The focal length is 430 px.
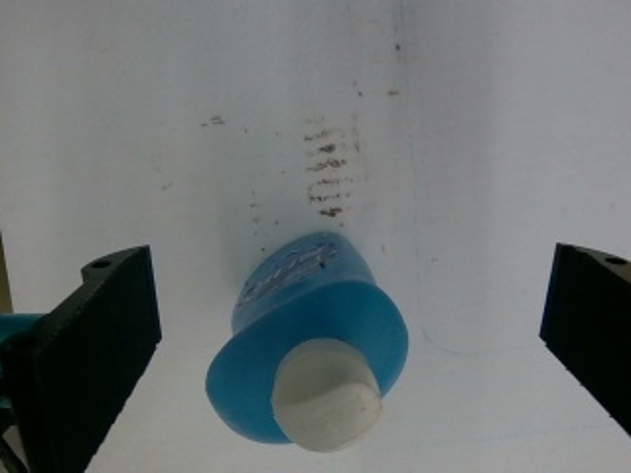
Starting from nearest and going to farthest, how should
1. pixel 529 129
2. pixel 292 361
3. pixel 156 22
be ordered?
pixel 292 361 < pixel 156 22 < pixel 529 129

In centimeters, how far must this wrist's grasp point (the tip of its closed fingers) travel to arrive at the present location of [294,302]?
4.8

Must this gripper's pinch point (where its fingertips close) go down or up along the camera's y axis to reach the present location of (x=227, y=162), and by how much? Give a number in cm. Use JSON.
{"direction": "up", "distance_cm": 5.9}

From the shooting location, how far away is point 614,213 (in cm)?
32.4

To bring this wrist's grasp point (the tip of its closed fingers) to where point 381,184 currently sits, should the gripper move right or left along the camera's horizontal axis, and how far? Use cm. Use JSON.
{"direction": "right", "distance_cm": 4.2}

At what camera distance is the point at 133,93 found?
29.6cm

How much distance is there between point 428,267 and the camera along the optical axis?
0.321 metres

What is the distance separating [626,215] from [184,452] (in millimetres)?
379

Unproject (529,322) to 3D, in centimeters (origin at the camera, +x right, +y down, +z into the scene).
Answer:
(16.2, 6.5, 33.0)

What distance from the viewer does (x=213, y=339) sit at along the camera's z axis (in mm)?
318

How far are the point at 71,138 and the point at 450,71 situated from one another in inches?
10.73

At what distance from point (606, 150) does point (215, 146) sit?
0.933 feet

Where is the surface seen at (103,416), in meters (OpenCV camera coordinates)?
(-0.037, 0.031, 0.073)

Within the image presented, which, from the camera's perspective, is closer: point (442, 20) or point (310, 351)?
point (310, 351)

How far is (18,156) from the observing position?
295 mm

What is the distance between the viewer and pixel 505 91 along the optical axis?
0.310 meters

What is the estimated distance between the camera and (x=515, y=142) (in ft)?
1.031

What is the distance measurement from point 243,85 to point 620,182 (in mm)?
284

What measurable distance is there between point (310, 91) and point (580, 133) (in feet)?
0.653

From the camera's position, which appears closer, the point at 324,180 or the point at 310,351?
the point at 310,351

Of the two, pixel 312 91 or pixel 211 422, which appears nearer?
pixel 312 91

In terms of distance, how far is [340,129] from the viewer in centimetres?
30.6

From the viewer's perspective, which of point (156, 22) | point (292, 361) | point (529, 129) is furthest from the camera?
point (529, 129)

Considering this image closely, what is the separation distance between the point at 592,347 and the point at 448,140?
0.247m

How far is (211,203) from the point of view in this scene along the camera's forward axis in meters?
0.307

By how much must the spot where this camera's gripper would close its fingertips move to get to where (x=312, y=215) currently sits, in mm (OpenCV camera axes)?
(-8, -21, 199)

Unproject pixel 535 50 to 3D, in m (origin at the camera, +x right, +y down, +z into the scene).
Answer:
(0.156, -0.133, 0.308)
